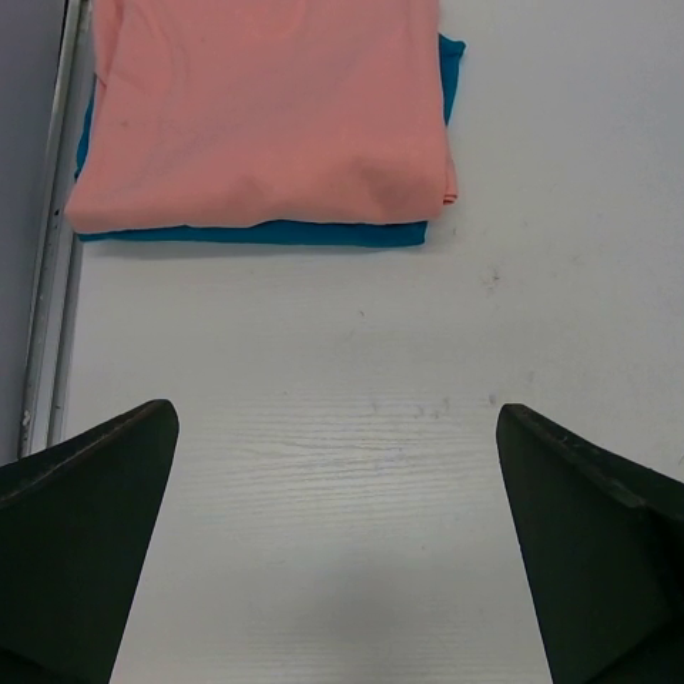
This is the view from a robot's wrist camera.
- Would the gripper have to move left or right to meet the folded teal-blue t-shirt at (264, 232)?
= left
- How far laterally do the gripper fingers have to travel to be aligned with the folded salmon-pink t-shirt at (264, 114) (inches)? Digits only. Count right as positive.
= -2.1
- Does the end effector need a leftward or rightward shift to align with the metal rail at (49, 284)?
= left
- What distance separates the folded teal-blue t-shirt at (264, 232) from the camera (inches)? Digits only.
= 14.7
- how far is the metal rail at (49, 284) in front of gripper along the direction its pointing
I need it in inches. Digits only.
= 8.6
